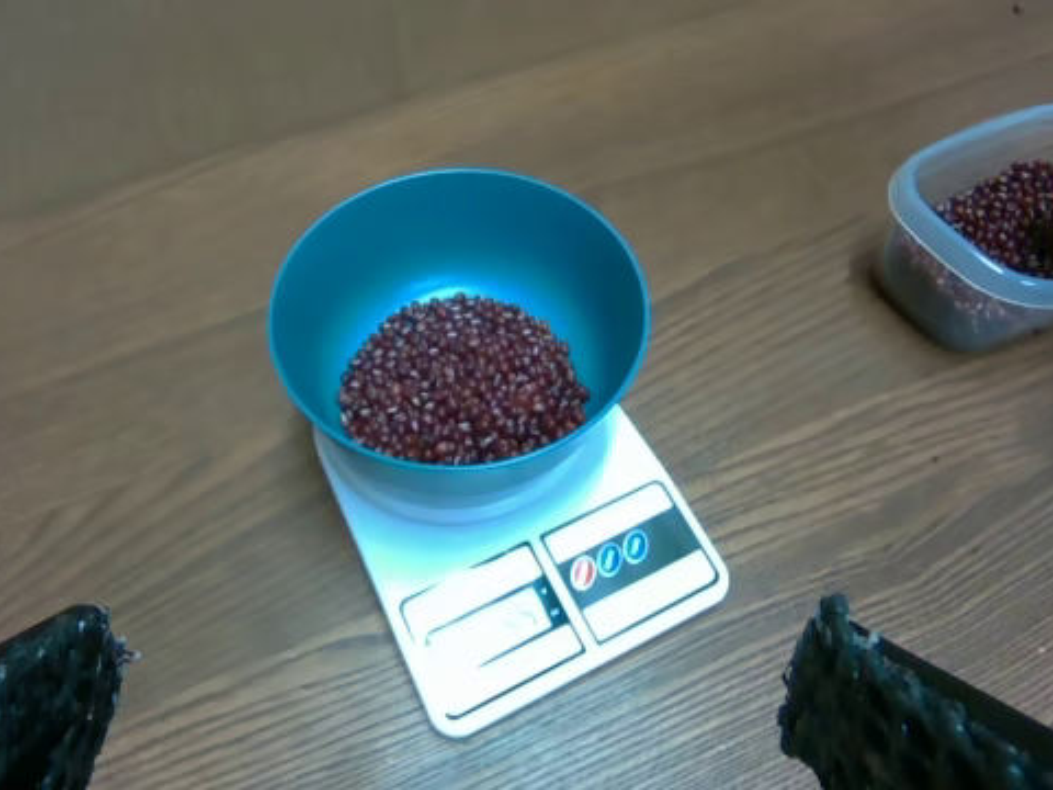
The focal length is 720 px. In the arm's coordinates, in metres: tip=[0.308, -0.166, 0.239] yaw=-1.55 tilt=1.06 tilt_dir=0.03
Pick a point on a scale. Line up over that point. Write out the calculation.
Scale: at (534, 578)
Going straight down, the gripper lands: below the image
Gap right in the image ≈ 0.028 m
Gap up in the image ≈ 0.090 m
Image right, in the arm's axes = (cos(yaw), sin(yaw)) = (cos(-1.55), sin(-1.55)) = (0.021, -1.000)
Image up, in the arm's axes = (-sin(yaw), cos(yaw)) = (1.000, 0.021)
Move = gap right × image right + gap up × image up = 0.028 × (0.021, -1.000) + 0.090 × (1.000, 0.021) = (0.091, -0.026) m
New position = tip + move = (0.308, -0.166) + (0.091, -0.026) = (0.399, -0.192) m
Length of the move = √(0.091² + (-0.026)²) = 0.095 m
Lined up before moving (within 0.02 m)? 0.095 ≥ 0.02, so no
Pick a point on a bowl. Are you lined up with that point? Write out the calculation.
Bowl: at (450, 231)
Going straight down, the gripper lands: below the image
Gap right in the image ≈ -0.012 m
Gap up in the image ≈ 0.258 m
Image right, in the arm's axes = (cos(yaw), sin(yaw)) = (cos(-1.55), sin(-1.55)) = (0.021, -1.000)
Image up, in the arm's axes = (-sin(yaw), cos(yaw)) = (1.000, 0.021)
Move = gap right × image right + gap up × image up = -0.012 × (0.021, -1.000) + 0.258 × (1.000, 0.021) = (0.258, 0.017) m
New position = tip + move = (0.308, -0.166) + (0.258, 0.017) = (0.566, -0.149) m
Length of the move = √(0.258² + 0.017²) = 0.259 m
Lined up (within 0.02 m)? 0.259 ≥ 0.02, so no
